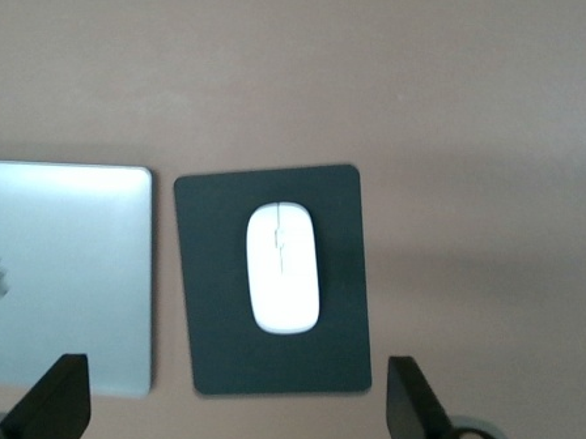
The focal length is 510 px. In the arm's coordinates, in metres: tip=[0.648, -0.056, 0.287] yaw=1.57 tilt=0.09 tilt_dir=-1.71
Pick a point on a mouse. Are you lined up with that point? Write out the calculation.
Mouse: at (281, 234)
Going straight down, the gripper lands at: (286, 241)
Gap right in the picture ≈ -0.004 m
Gap up in the picture ≈ 0.006 m
Picture right, in the arm's axes = (cos(yaw), sin(yaw)) = (cos(1.57), sin(1.57)) = (0.001, 1.000)
Picture up, in the arm's axes = (-sin(yaw), cos(yaw)) = (-1.000, 0.001)
Move = gap right × picture right + gap up × picture up = -0.004 × (0.001, 1.000) + 0.006 × (-1.000, 0.001) = (-0.006, -0.004) m
Goal = tip + move = (0.648, -0.056) + (-0.006, -0.004) = (0.642, -0.060) m
Length of the move = √((-0.006)² + (-0.004)²) = 0.007 m
Lined up (within 0.02 m)? 0.007 < 0.02, so yes
